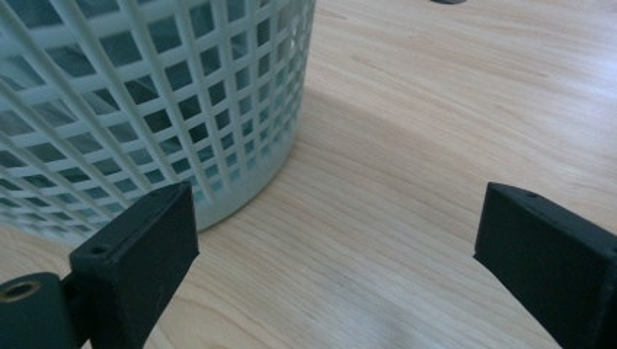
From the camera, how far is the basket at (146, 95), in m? Roughly 0.103 meters
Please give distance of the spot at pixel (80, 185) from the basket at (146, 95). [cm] Roughly 5.2 centimeters
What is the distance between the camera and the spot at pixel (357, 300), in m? Roughly 0.149 meters
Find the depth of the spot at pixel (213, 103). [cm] Roughly 11.9 centimeters
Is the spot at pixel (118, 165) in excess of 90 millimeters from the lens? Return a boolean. True
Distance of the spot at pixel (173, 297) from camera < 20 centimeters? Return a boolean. True
